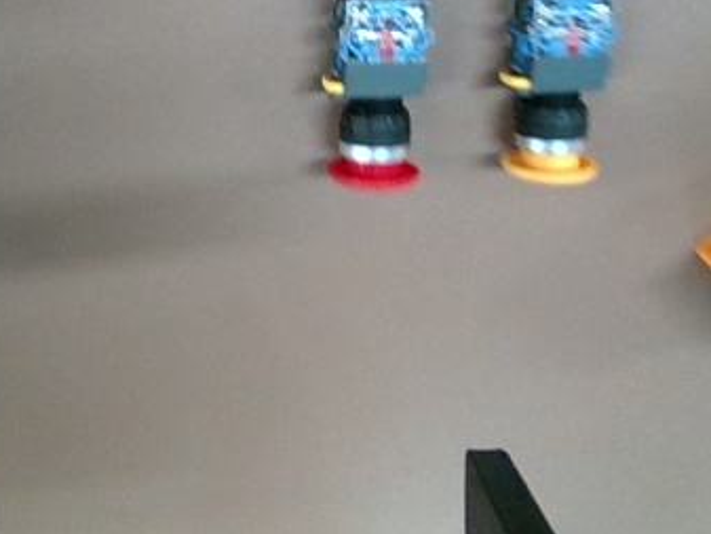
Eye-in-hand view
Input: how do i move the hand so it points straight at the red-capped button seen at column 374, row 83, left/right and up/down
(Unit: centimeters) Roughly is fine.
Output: 5 cm to the right and 8 cm up.
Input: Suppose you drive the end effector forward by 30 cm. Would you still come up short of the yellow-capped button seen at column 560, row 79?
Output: No.
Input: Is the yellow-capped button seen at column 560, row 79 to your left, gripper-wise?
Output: No.
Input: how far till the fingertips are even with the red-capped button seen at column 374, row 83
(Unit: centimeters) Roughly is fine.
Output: 15 cm.
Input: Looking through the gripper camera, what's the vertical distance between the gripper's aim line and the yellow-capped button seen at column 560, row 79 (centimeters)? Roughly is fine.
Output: 8 cm up.
